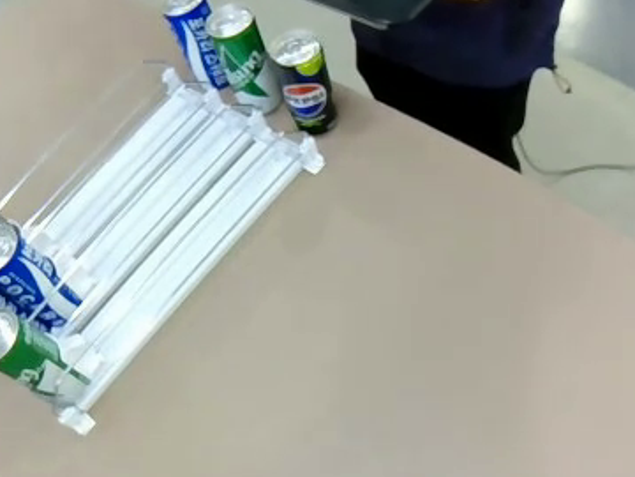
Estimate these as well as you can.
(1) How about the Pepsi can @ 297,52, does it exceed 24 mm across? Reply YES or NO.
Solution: YES.
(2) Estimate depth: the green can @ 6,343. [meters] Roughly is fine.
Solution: 0.52 m.
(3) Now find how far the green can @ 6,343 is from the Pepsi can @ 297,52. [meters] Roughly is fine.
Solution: 0.39 m.
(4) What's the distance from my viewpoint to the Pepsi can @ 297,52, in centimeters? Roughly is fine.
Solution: 59 cm.
